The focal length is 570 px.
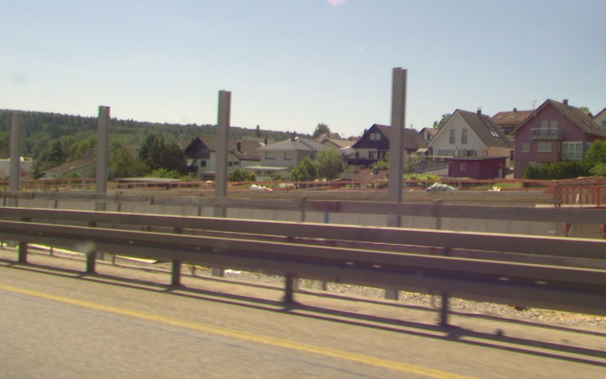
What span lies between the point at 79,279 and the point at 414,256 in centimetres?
487

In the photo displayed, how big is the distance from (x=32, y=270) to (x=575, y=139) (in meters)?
74.0

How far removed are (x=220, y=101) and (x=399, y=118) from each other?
16.7ft

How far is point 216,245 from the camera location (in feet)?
23.5

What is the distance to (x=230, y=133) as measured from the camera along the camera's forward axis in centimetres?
1463

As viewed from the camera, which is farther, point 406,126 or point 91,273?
point 406,126

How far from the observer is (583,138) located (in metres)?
70.7

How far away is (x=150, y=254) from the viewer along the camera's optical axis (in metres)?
7.87

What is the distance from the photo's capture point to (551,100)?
74058mm

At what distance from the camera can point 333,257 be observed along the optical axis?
602cm

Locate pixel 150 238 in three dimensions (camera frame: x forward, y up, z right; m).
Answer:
(7.91, -0.62, -1.98)

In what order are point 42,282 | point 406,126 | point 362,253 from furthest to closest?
point 406,126 > point 42,282 > point 362,253

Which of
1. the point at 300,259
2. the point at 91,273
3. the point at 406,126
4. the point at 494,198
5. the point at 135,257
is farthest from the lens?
the point at 494,198

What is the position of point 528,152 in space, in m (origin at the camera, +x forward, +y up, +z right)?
(76.13, 4.91, 31.27)

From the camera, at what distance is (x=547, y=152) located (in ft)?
239

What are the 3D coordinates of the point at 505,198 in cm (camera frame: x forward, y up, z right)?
(3144, -49, 1153)

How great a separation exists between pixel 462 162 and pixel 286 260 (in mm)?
66853

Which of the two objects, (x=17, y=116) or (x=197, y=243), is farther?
(x=17, y=116)

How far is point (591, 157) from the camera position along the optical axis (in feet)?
208

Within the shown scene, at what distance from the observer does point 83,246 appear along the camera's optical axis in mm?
8892

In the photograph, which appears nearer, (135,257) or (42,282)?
(42,282)

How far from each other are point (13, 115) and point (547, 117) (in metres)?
68.8

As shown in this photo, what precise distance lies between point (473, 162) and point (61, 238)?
212 feet
